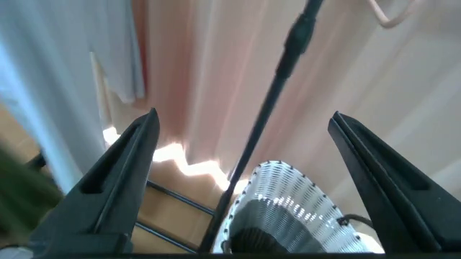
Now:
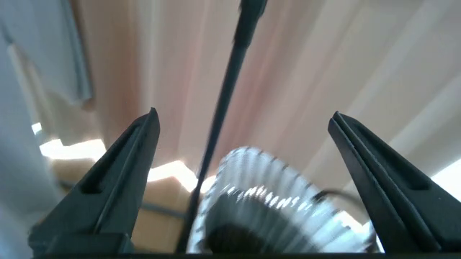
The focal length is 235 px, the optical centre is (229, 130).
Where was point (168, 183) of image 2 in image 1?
[204, 179]
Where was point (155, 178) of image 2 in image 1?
[192, 174]
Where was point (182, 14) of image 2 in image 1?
[233, 33]
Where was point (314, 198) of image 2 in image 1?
[339, 219]
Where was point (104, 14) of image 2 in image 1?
[165, 30]
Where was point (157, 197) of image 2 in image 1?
[192, 191]
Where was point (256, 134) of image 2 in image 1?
[291, 147]
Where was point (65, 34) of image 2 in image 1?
[132, 44]
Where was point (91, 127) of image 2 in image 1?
hidden
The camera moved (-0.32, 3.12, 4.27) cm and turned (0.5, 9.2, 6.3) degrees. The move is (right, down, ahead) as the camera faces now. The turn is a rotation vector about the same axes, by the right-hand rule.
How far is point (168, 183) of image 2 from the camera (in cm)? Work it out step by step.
In image 1: (204, 179)
Lens distortion: small
With the camera's turn undone = (204, 179) rotated by (-0.5, -9.2, -6.3) degrees = (171, 187)
Parallax in y = 187 - 183 = 4 px, too small to triangulate
Depth ≈ 84.6 cm
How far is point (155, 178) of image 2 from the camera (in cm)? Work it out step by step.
In image 1: (192, 174)
Lens distortion: small
With the camera's turn undone = (192, 174) rotated by (-0.5, -9.2, -6.3) degrees = (157, 184)
Parallax in y = 184 - 178 = 6 px, too small to triangulate
Depth ≈ 84.9 cm
